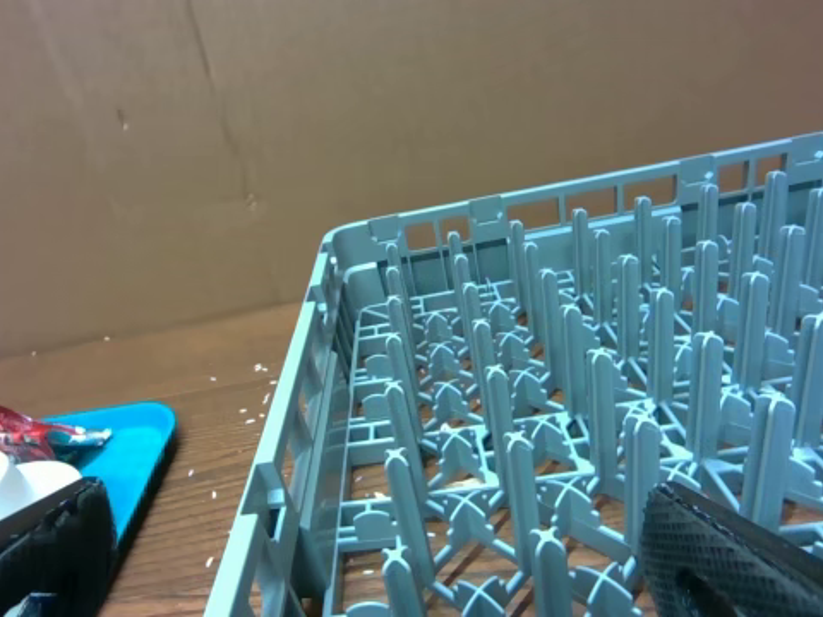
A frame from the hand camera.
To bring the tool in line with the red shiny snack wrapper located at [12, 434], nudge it left.
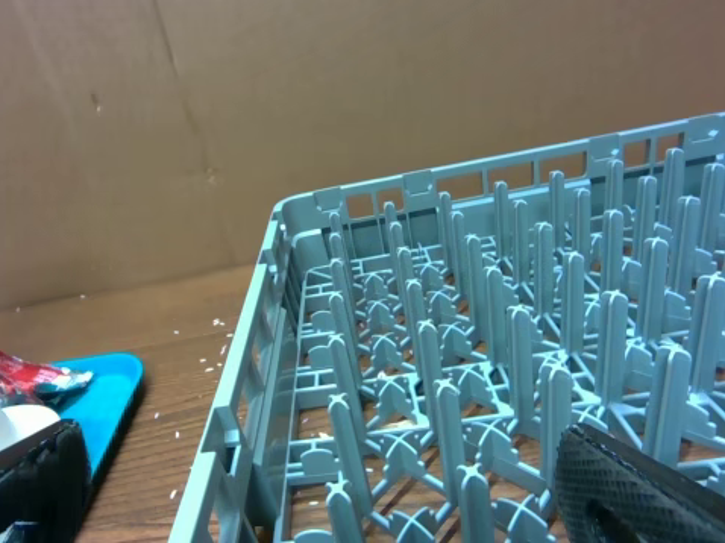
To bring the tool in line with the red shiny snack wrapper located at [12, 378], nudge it left.
